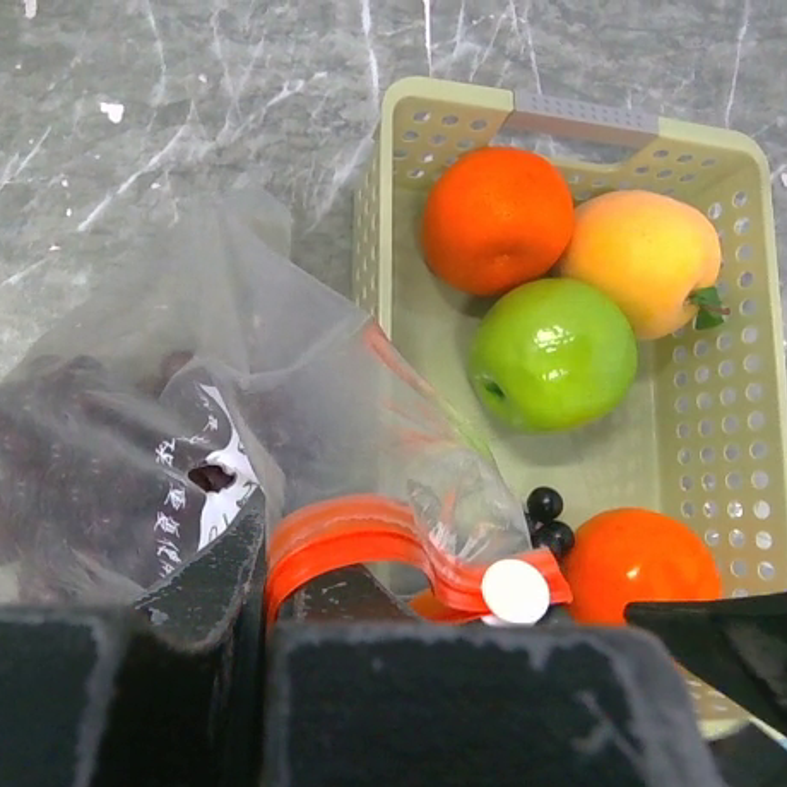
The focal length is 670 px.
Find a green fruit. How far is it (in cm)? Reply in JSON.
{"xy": [555, 346], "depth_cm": 31.4}
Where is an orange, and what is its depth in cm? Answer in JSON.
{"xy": [498, 218], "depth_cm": 32.3}
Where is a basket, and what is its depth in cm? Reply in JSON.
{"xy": [692, 449], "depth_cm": 37.4}
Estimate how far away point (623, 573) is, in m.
0.33
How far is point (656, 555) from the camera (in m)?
0.33
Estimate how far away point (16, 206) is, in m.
0.34
